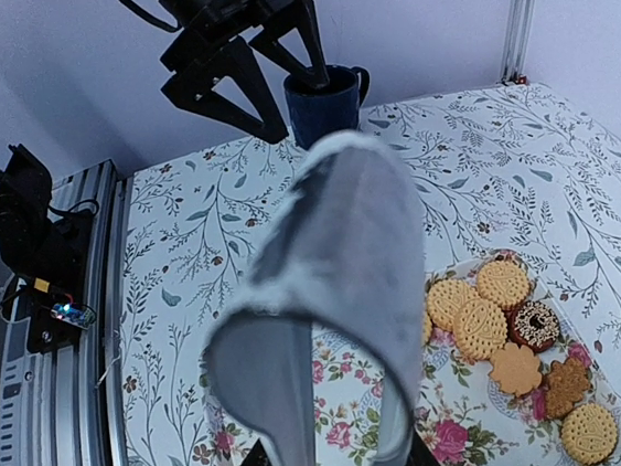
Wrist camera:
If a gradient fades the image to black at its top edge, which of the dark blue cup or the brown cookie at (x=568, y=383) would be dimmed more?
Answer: the dark blue cup
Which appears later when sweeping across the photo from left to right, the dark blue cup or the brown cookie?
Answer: the brown cookie
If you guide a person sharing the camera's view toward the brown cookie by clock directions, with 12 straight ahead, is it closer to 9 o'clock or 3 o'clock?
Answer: 3 o'clock
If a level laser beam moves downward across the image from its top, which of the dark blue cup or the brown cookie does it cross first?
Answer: the dark blue cup
